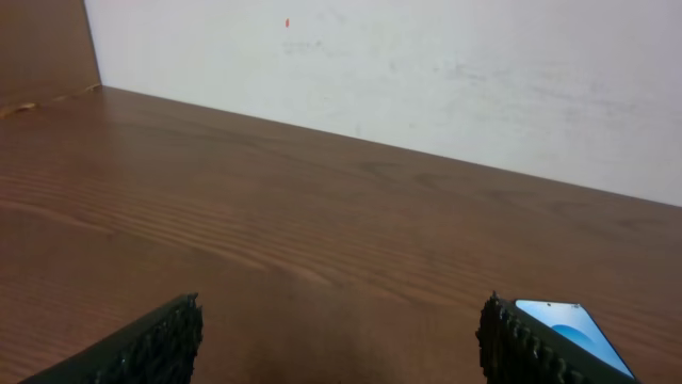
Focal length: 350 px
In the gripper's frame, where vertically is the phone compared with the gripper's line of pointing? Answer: down: 177 millimetres
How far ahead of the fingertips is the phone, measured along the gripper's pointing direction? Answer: 172 millimetres
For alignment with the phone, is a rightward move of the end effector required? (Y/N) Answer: Y
